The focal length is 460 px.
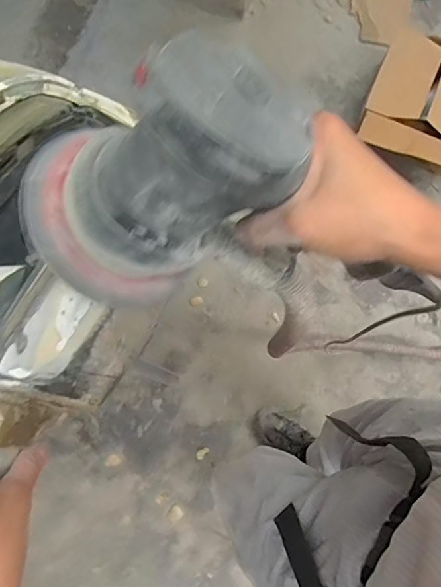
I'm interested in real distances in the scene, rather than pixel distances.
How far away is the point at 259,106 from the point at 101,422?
128.3 cm

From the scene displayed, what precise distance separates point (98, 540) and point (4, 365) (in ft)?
3.903

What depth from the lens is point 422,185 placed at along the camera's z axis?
4.995ft

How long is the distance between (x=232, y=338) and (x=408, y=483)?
0.931 m

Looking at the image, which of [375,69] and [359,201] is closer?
[359,201]

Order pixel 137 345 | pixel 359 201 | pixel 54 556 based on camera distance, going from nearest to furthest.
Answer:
pixel 359 201 → pixel 137 345 → pixel 54 556

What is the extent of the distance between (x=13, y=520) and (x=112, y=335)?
141mm

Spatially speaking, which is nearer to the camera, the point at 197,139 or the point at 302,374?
the point at 197,139

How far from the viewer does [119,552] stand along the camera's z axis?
127.5 centimetres

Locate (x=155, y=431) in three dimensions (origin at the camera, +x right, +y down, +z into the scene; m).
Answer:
(-0.193, 0.410, 1.351)

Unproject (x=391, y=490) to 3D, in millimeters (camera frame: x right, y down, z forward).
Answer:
(167, 192, 445)

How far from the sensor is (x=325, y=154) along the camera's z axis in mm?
267

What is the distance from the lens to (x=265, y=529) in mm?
591

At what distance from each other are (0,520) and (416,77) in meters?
1.637

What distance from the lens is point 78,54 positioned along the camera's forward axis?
159.4cm

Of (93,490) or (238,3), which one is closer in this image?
(93,490)

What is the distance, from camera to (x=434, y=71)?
1.432m

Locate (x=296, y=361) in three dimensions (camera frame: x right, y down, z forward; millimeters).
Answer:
(225, 202, 1359)

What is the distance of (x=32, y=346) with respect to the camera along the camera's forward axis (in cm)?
30.7

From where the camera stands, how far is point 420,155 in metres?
1.315

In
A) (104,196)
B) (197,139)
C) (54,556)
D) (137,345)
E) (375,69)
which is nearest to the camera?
(197,139)

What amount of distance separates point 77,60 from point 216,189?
1.609 metres

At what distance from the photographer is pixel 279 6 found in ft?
5.498
